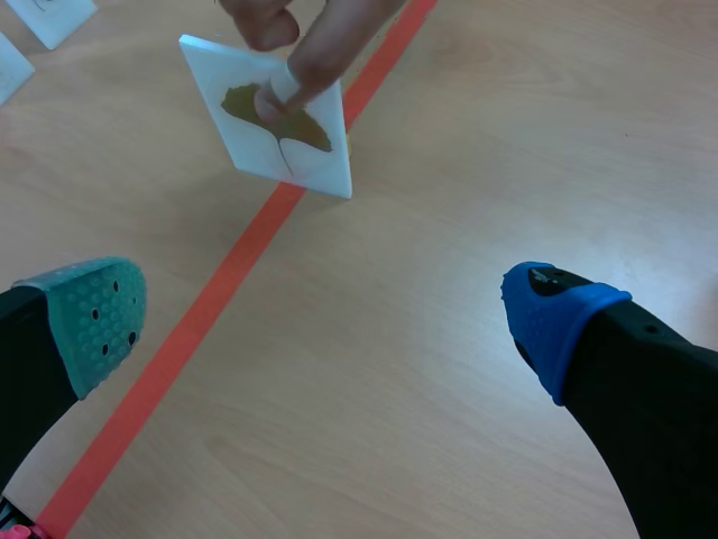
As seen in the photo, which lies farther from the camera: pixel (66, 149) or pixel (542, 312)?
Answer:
pixel (66, 149)
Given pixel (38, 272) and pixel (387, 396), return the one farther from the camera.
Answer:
pixel (38, 272)
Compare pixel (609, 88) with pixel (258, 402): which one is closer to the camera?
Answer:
pixel (258, 402)
